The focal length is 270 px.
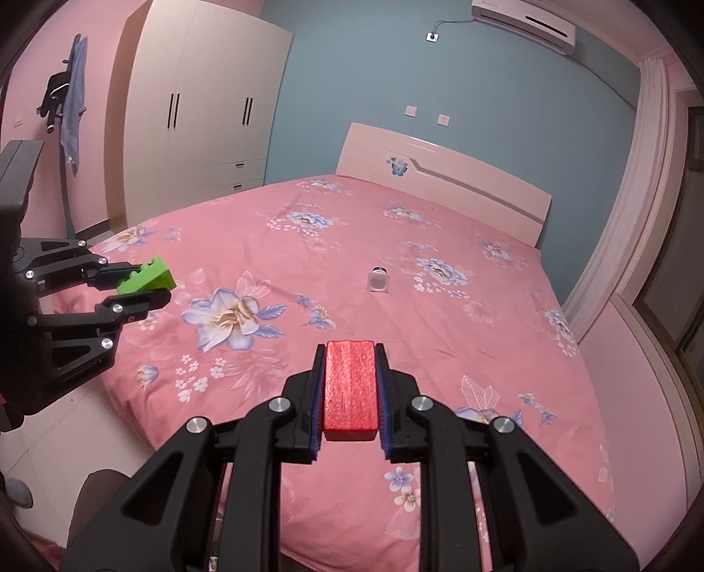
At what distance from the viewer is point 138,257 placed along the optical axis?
0.66m

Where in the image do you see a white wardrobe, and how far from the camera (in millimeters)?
(198,119), 1582 millimeters

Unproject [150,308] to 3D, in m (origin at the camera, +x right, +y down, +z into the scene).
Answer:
(-0.137, 0.013, 0.150)

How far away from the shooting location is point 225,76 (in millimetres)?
1530

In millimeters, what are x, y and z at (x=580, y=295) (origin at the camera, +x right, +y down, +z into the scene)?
(1808, 52, 1531)

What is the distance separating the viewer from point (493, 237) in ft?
5.46

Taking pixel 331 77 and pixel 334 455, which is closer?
pixel 334 455

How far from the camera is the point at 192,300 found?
1.905 ft

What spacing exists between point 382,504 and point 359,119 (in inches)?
97.51

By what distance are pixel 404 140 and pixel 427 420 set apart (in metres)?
2.27

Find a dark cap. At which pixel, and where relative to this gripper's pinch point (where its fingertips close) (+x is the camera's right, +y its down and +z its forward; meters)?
(379, 269), offset (0.091, -0.095, 0.687)

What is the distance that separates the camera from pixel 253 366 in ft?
1.56

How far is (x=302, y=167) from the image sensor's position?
2.43 metres

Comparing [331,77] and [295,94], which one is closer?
[331,77]

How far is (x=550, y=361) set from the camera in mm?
668

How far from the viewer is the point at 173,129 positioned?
1428 mm

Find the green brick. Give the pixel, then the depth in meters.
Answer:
(148,277), 0.149 meters

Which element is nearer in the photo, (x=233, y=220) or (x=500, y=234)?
(x=233, y=220)

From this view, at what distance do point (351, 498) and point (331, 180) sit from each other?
198.3 cm

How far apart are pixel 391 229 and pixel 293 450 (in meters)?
1.30

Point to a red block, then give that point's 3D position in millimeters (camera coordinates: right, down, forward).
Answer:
(350, 387), at (1, 36, 94)
